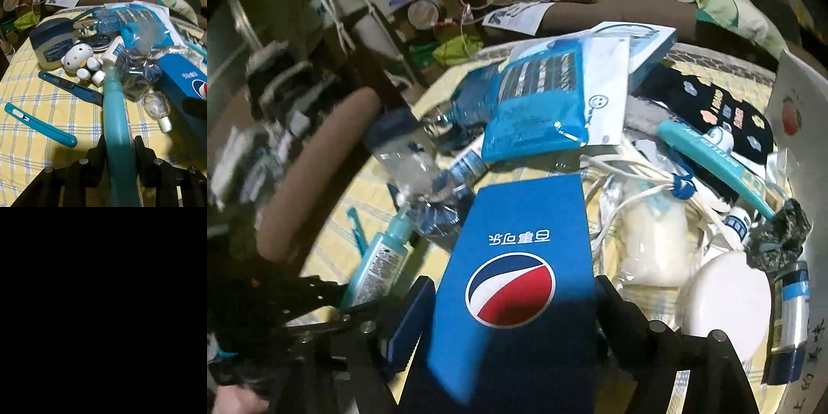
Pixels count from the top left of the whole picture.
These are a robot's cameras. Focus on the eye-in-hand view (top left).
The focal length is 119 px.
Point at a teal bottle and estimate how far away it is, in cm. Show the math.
Pixel: (117, 123)
Edges: (106, 151), (132, 147)
Apparent span = sqrt((132 - 106)^2 + (151 - 147)^2) = 26 px
Real span: about 2.1 cm
Distance from the camera = focal length * real span / apparent span = 119 * 2.1 / 26 = 9.6 cm
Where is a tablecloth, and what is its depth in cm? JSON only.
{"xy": [25, 104], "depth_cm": 13.1}
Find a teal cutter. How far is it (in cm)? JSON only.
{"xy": [40, 124], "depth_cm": 11.9}
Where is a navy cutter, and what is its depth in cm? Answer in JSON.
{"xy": [71, 86], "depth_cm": 14.7}
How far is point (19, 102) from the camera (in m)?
0.130
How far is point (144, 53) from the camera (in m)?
0.111
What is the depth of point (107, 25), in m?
0.174
